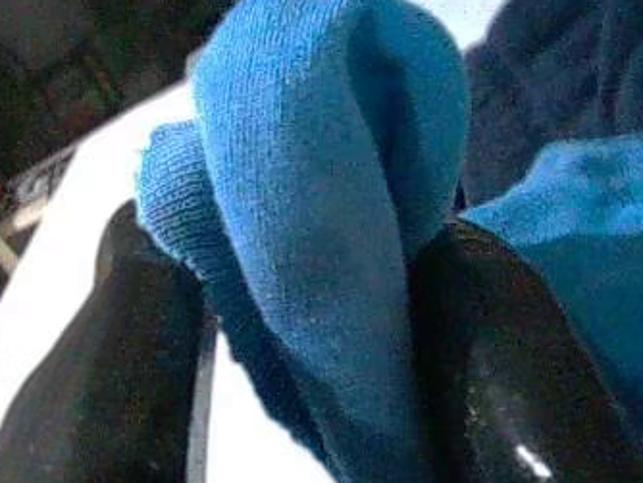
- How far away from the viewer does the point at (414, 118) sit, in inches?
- 3.1 in.
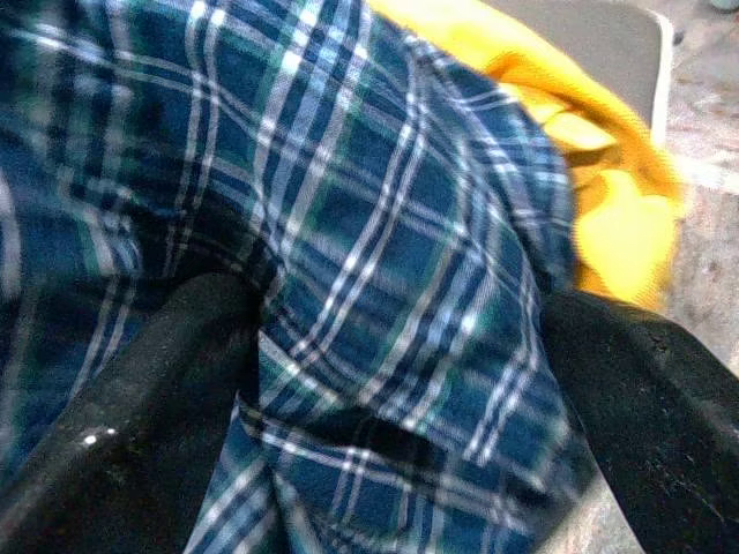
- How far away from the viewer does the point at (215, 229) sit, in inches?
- 3.6 in.
